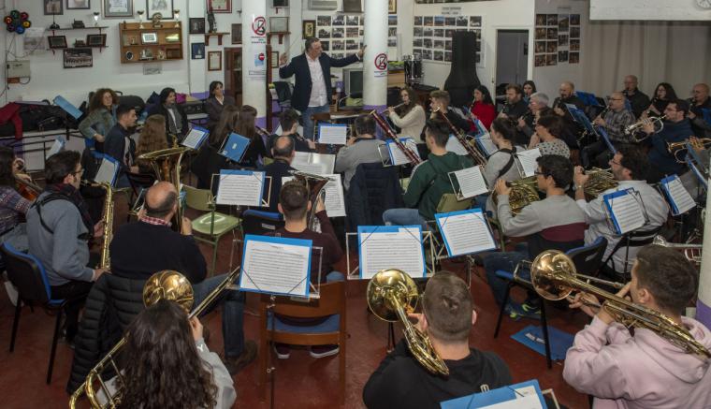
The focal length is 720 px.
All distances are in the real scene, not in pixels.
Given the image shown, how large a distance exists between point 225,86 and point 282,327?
8658 millimetres

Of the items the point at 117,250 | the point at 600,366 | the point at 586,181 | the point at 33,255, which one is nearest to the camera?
the point at 600,366

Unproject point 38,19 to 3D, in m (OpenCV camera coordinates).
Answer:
(-4.52, -2.65, 10.27)

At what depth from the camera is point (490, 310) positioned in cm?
603

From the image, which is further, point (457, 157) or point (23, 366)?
point (457, 157)

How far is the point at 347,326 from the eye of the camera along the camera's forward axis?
5.72 meters

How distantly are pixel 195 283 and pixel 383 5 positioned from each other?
774 cm

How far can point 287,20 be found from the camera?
12688 millimetres

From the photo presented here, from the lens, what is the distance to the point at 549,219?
17.5 ft

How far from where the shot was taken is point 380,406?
9.26 feet

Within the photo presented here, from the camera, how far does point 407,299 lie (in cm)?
393

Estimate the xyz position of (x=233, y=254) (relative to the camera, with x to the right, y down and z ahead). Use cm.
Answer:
(-120, 49, 707)

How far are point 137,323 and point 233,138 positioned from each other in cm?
499

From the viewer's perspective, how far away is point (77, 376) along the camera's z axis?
4469mm

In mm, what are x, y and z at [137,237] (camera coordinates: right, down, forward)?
(-1296, 194, 4270)

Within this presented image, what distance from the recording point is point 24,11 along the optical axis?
1013 centimetres

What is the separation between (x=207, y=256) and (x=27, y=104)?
4525mm

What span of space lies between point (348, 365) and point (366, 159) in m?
2.68

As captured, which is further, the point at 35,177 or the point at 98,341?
the point at 35,177

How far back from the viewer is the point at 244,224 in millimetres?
5672

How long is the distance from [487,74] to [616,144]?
3.64 meters

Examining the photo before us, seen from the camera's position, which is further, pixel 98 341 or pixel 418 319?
pixel 98 341

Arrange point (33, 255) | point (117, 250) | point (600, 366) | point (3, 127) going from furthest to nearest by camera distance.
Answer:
point (3, 127), point (33, 255), point (117, 250), point (600, 366)
